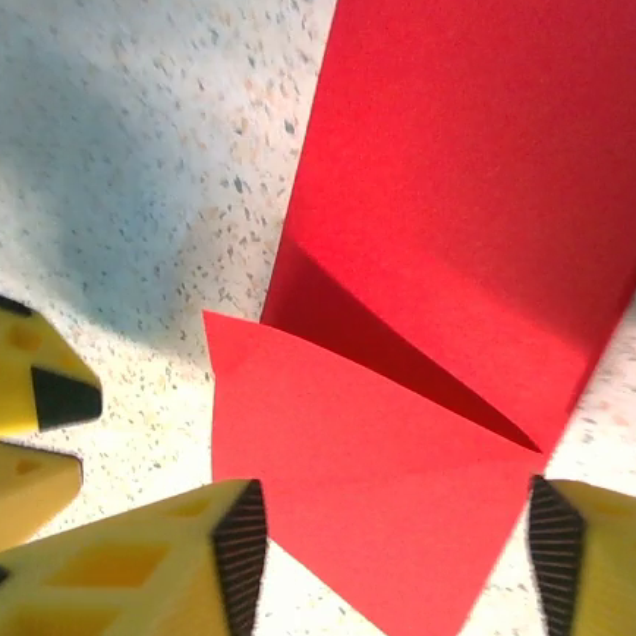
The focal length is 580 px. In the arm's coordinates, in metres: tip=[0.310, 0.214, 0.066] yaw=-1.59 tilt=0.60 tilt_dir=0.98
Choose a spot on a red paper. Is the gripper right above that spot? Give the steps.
Red paper: pixel (523, 94)
Spot straight below the gripper: (514, 403)
Gap right in the image ≈ 0.002 m
Gap up in the image ≈ 0.073 m
Image right, in the arm's axes = (cos(yaw), sin(yaw)) = (cos(-1.59), sin(-1.59)) = (-0.019, -1.000)
Image up, in the arm's axes = (-sin(yaw), cos(yaw)) = (1.000, -0.019)
Move = gap right × image right + gap up × image up = 0.002 × (-0.019, -1.000) + 0.073 × (1.000, -0.019) = (0.073, -0.003) m
New position = tip + move = (0.310, 0.214) + (0.073, -0.003) = (0.383, 0.211) m
Length of the move = √(0.073² + (-0.003)²) = 0.073 m
Lined up (within 0.02 m)? 0.073 ≥ 0.02, so no
